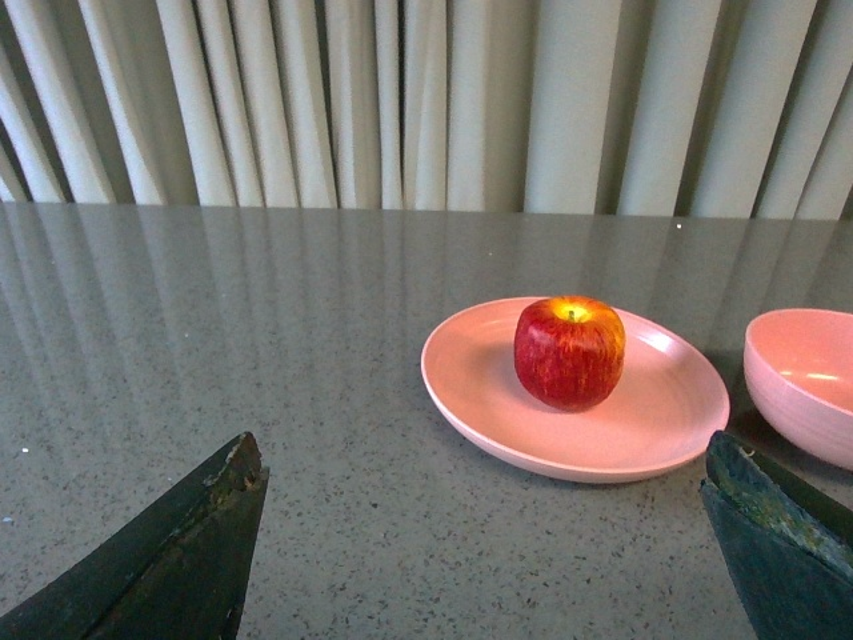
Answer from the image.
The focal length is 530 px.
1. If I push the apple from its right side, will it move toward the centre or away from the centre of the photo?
toward the centre
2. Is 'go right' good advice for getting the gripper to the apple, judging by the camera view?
yes
